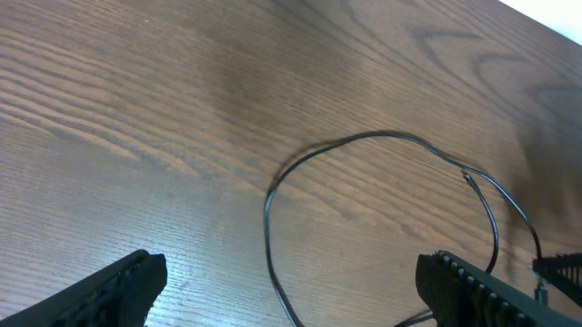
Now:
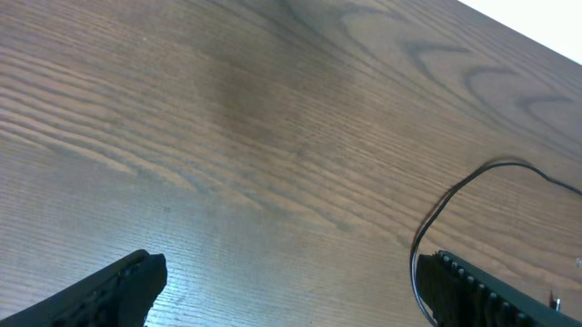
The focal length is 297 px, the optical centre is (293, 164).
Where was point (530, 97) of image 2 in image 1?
[540, 85]
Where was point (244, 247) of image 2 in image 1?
[247, 234]
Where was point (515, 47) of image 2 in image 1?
[526, 33]
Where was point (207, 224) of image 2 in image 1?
[211, 211]
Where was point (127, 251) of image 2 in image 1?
[131, 236]
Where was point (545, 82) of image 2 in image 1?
[556, 70]
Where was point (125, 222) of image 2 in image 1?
[129, 208]
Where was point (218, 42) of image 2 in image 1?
[222, 25]
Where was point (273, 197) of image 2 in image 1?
[277, 184]
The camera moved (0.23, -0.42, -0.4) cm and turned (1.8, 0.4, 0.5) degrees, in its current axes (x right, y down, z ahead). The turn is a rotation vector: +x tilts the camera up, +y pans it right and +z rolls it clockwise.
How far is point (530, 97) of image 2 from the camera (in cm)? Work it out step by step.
Match in image 1: (540, 85)
Lens distortion: small
With the camera's turn undone = (540, 85) rotated by (-1.8, -0.4, -0.5) degrees = (534, 93)
Shift in x = 534 - 530 = 4 px, too small to triangulate
Depth ~ 43.8 cm
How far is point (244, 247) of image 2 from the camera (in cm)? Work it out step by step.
Match in image 1: (247, 234)
Lens distortion: small
With the camera's turn undone = (247, 234) rotated by (-1.8, -0.4, -0.5) degrees = (245, 244)
Shift in y = 244 - 247 = -3 px, too small to triangulate
Depth ~ 31.4 cm
